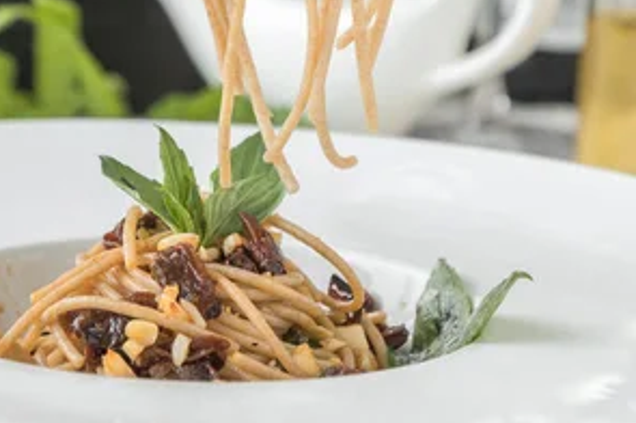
Depth to the white pitcher, please.
A. 2441 mm
B. 4452 mm
C. 1339 mm
D. 8119 mm
C.

Depth reading at the glass stem at [488, 20]?
A. 1464 mm
B. 2949 mm
C. 5939 mm
A.

the depth at the point at [471, 178]?
A. 2416 mm
B. 1145 mm
C. 1663 mm
B.

Would you say the point at [477, 383] or the pitcher handle at [520, 20] is farther from the camera?
A. the pitcher handle at [520, 20]
B. the point at [477, 383]
A.

what's the real distance the white pitcher at [406, 44] to the green basil leaf at [180, 175]
A. 275 mm
B. 1090 mm
C. 689 mm
D. 436 mm
A.

the depth at the green basil leaf at [180, 175]?
A. 1681 mm
B. 446 mm
C. 694 mm
D. 1080 mm
D.

